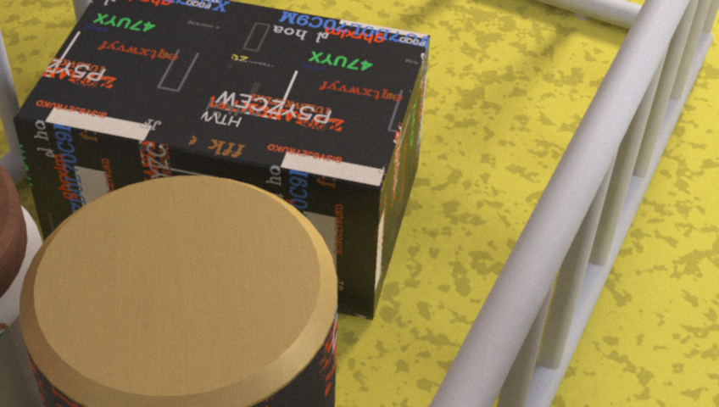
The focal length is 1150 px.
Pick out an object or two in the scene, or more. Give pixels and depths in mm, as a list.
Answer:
- box (236,118): 370 mm

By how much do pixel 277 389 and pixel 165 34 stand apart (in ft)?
0.60

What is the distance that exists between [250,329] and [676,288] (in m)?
0.21

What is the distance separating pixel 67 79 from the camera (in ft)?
1.25

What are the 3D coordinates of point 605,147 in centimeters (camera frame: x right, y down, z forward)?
(5.9, -1.3, 27.6)

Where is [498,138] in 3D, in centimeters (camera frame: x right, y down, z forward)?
(5.6, -2.6, 46.4)

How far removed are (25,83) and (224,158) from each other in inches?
6.23

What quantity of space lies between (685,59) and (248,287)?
0.25 meters

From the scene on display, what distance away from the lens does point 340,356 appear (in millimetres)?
388

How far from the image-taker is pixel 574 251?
33.0cm

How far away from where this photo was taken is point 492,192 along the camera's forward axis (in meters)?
0.44

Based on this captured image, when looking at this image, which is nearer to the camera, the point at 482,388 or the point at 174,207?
the point at 482,388

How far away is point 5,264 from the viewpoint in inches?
11.02

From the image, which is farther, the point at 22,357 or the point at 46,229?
the point at 46,229

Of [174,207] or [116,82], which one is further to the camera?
[116,82]

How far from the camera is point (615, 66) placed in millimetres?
296

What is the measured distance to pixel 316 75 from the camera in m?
0.39

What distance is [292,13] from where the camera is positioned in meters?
0.41
